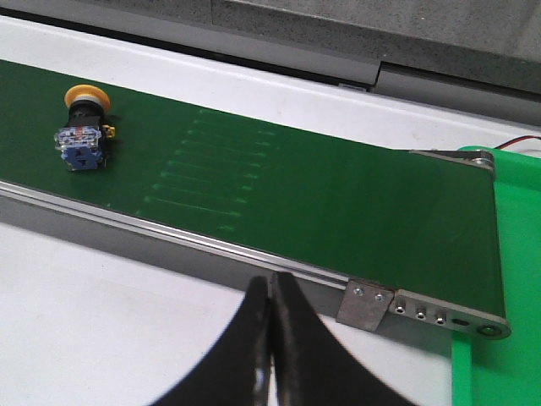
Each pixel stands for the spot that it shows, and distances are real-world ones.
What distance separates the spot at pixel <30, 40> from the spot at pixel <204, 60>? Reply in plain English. I get 9.7 inches.
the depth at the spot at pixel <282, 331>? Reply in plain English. The depth is 3.4 inches.
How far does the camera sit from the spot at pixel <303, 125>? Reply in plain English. It's roughly 20.1 inches from the lens.
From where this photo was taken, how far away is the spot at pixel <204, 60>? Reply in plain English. Depth: 23.0 inches.
